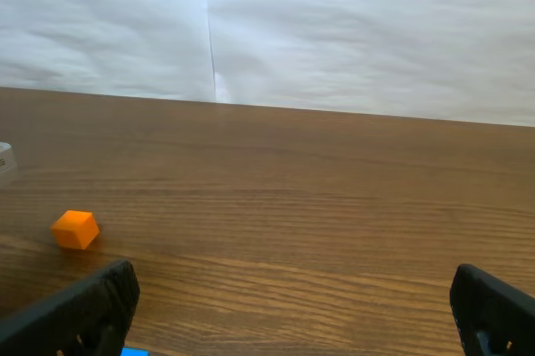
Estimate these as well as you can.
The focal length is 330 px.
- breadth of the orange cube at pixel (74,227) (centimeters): 4.0
